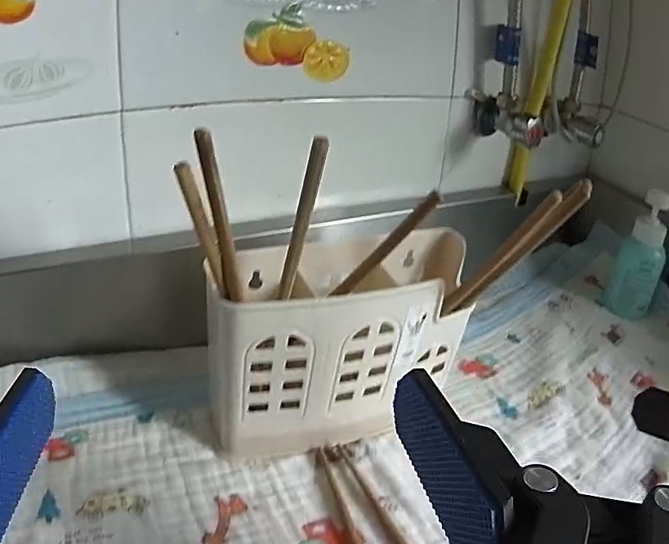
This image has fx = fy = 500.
How big is the depth gap between the point at 620,42 and the point at 406,474? [cm] Reply in plain English.
Around 23.6 cm deeper.

How big is the depth gap between the point at 168,212 and the point at 92,149? [cm] Reply in plain English.
Around 5.9 cm deeper.

How big is the depth gap between the point at 342,25 and the point at 405,226? [cm] Reply in plain English.
Around 13.0 cm deeper.

Find out if the point at 370,7 is farther than 97 cm from the camera
Yes or no?
no

How far is the point at 405,226 located from the point at 342,25? [cm] Reply in plain English.
Somewhere around 22.9 cm.

Measure the point at 168,212 to the point at 370,7, straight line. [cm] Reply in plain English.
Roughly 25.5 cm in a straight line.

The point at 620,42 from the point at 406,474, distance? [cm] Reply in plain English.
approx 64.1 cm

